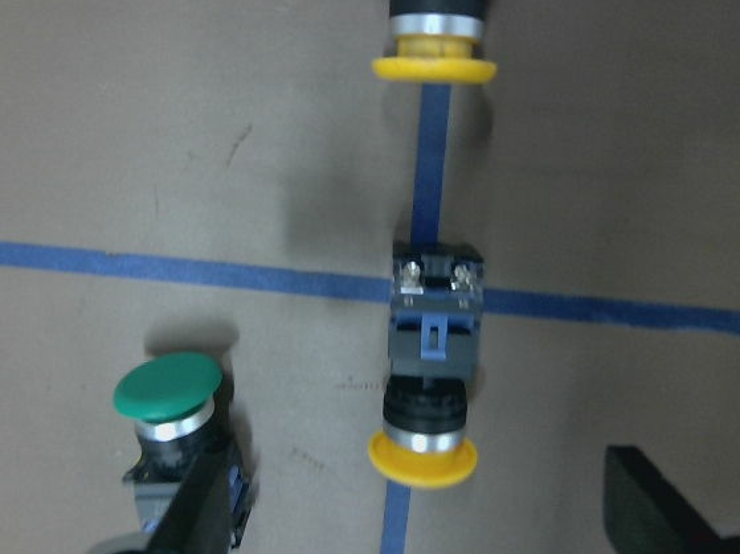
Q: Give me the width of the green button near column 170, row 386, please. No need to be exact.
A: 37 millimetres, roughly.
